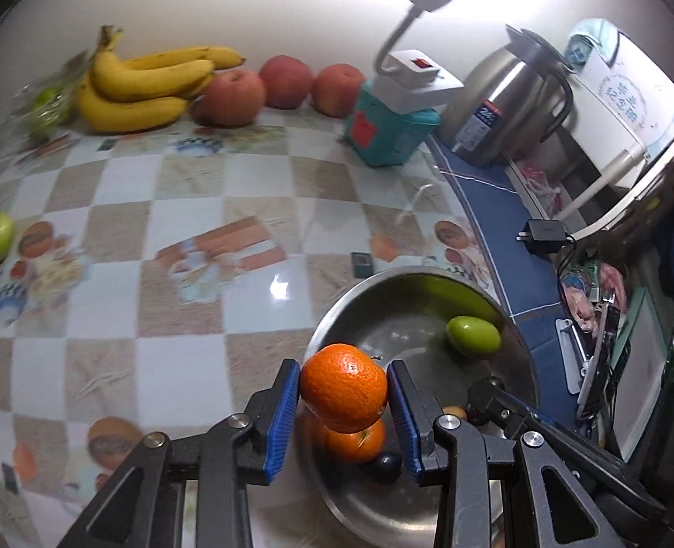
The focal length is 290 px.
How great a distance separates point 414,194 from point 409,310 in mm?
160

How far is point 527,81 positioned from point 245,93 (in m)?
0.414

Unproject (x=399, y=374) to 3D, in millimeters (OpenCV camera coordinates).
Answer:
(25, 39, 107)

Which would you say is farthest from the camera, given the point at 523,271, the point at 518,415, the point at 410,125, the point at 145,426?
the point at 523,271

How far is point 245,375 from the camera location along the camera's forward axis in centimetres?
18.1

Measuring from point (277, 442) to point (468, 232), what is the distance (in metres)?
0.335

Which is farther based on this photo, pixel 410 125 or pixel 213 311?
pixel 410 125

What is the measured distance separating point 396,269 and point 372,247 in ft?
0.164

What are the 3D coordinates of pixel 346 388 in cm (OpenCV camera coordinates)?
(0.4, 4.3, 10.2)

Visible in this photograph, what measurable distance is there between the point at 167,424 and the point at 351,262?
194 mm

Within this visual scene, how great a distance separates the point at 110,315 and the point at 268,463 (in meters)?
0.180

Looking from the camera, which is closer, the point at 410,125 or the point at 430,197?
the point at 410,125

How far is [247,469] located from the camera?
0.202 ft

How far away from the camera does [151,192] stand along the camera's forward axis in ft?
0.715

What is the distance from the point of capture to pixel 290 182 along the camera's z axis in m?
0.273

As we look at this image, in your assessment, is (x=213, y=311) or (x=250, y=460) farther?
(x=213, y=311)

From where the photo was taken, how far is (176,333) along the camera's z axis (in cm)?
17.7

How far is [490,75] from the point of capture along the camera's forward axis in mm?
333

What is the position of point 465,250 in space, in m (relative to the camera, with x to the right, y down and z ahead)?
(0.151, -0.029, 0.315)

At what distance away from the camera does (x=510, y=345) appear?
24.2 centimetres

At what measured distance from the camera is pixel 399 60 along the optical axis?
0.207 meters

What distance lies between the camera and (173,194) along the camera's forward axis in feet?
0.736

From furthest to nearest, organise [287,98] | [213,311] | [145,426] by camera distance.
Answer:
[287,98], [213,311], [145,426]
